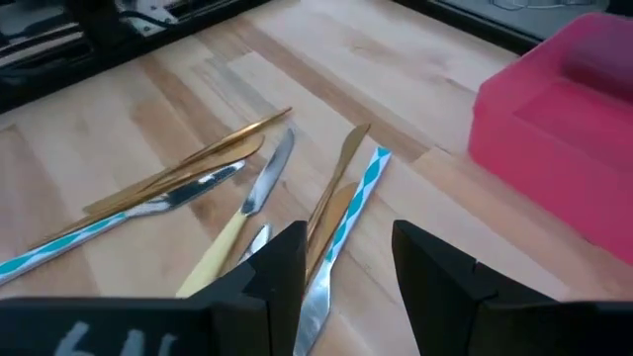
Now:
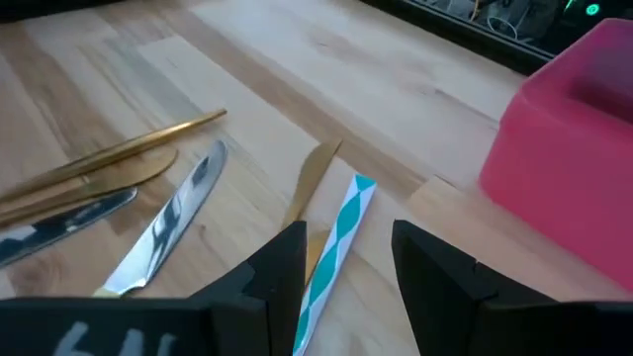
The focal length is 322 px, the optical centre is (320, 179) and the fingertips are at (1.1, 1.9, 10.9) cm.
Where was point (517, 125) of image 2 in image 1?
[484, 110]
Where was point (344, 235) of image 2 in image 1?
[368, 184]
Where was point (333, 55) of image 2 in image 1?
[366, 56]
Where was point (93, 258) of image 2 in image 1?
[228, 198]
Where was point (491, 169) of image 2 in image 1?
[473, 140]
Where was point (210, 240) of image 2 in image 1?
[289, 189]
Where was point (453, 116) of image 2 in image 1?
[457, 100]
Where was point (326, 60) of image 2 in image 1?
[361, 61]
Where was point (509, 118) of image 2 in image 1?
[479, 106]
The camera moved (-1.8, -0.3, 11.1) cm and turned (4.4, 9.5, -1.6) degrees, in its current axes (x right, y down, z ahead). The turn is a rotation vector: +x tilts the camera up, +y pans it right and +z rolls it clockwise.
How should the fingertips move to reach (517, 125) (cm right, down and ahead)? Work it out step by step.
In image 1: (484, 110)
Lens distortion: small
With the camera's turn undone = (484, 110) rotated by (-4.4, -9.5, 1.6) degrees = (421, 143)
Parallax in x = 421 - 517 = -96 px
Pixels from centre = 421 - 320 = 101 px
Depth = (focal length · move right - pixels from centre · move ahead) / parallax = (322 · (-1.8) - 101 · 11.1) / (-96) = (-579.6 - 1121.1) / (-96) = -1700.7 / (-96) = 17.7 cm
Right of the camera ≈ 11.0 cm
Down from the camera ≈ -3.0 cm
Offset = (right, down, depth) - fingertips = (11.0, -3.0, 17.7) - (1.1, 1.9, 10.9) = (9.9, -4.9, 6.8) cm
If I closed now, would that point be between the fingertips? no
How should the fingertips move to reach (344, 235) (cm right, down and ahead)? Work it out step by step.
In image 1: (368, 184)
Lens distortion: small
With the camera's turn undone = (368, 184) rotated by (-4.4, -9.5, 1.6) degrees = (314, 209)
Parallax in x = 314 - 344 = -30 px
Pixels from centre = 314 - 320 = -6 px
Depth = (focal length · move right - pixels from centre · move ahead) / parallax = (322 · (-1.8) - (-6) · 11.1) / (-30) = (-579.6 - (-66.6)) / (-30) = -513 / (-30) = 17.1 cm
Right of the camera = (x - centre x) · depth / focal length = (344 - 320) · 17.1 / 322 = 1.3 cm
Down from the camera = (y - centre y) · depth / focal length = (235 - 179) · 17.1 / 322 = 3.0 cm
Offset = (right, down, depth) - fingertips = (1.3, 3.0, 17.1) - (1.1, 1.9, 10.9) = (0.2, 1.1, 6.2) cm
If I closed now, would that point be between the fingertips? no
